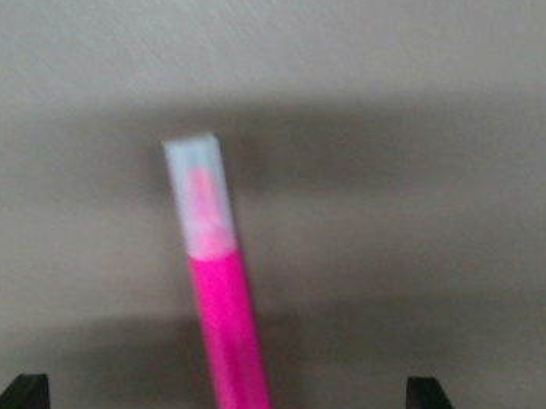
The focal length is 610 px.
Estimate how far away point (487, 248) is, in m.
0.193
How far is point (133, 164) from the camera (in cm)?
18.5
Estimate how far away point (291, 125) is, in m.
0.184
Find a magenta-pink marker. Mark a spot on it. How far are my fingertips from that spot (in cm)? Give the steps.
Where the fingertips would meet: pixel (229, 390), depth ≈ 16.4 cm
Magenta-pink marker: pixel (231, 356), depth ≈ 18.8 cm
Ahead = object depth - fingertip depth = 18.8 - 16.4 = 2.4 cm
Right of the fingertips ≈ -0.1 cm
Down from the fingertips ≈ -0.1 cm
Total distance = √(ahead² + right² + down²) = √(2.4² + (-0.1)² + (-0.1)²) = 2.4 cm
